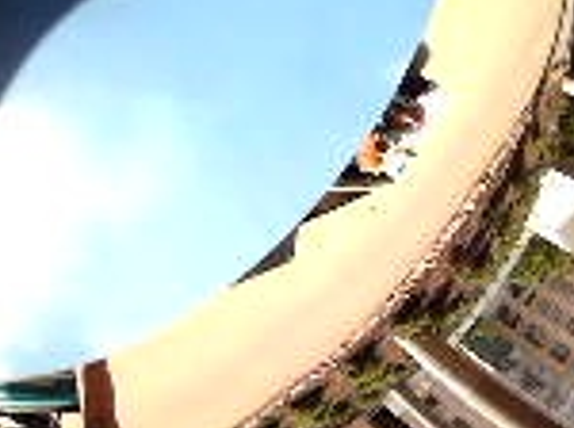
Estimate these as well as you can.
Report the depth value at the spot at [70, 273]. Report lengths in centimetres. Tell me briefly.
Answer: The z-distance from the camera to the spot at [70, 273] is 16.9 centimetres.
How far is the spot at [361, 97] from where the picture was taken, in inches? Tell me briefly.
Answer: In camera coordinates, the spot at [361, 97] has a depth of 8.4 inches.
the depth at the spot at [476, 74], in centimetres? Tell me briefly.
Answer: The spot at [476, 74] appears at a camera distance of 219.7 centimetres.
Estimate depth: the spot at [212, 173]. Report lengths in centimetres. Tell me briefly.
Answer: The distance from the camera to the spot at [212, 173] is 17.9 centimetres.
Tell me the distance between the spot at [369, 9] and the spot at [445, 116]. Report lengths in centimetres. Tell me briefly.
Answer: Between the spot at [369, 9] and the spot at [445, 116], the distance is 248.7 centimetres.
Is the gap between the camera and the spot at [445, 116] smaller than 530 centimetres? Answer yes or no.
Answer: Yes
